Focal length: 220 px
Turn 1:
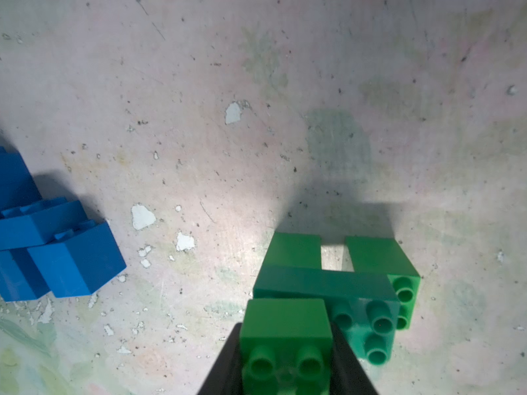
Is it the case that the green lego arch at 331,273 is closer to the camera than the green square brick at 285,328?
Nope.
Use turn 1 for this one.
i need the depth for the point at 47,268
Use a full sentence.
The point at 47,268 is at a depth of 0.162 m.
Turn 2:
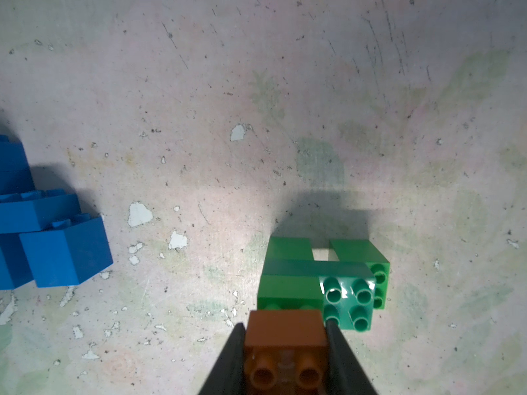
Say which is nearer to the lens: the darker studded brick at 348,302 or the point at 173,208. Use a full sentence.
In this photo, of the darker studded brick at 348,302 and the point at 173,208, the one closer to the camera is the darker studded brick at 348,302.
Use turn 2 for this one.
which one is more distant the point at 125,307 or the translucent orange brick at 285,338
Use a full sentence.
Of the point at 125,307 and the translucent orange brick at 285,338, the one sitting further away is the point at 125,307.
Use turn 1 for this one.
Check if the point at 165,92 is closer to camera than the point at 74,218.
Yep.
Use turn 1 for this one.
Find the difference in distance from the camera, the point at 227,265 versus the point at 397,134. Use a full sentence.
From the camera, the point at 227,265 is more distant than the point at 397,134 by 0.049 m.
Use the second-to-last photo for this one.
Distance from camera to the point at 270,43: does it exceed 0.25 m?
Nope.
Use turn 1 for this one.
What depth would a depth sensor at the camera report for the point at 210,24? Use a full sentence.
The camera sees the point at 210,24 at a depth of 0.126 m.
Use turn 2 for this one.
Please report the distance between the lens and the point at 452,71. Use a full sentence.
From where the picture was taken, the point at 452,71 is about 0.143 m away.
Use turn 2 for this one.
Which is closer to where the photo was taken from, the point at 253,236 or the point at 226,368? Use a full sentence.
The point at 253,236 and the point at 226,368 differ in depth, and the closer of them is the point at 226,368.
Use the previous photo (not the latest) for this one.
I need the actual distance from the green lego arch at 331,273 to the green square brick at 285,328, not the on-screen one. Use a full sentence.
The straight-line distance between the green lego arch at 331,273 and the green square brick at 285,328 is 0.039 m.
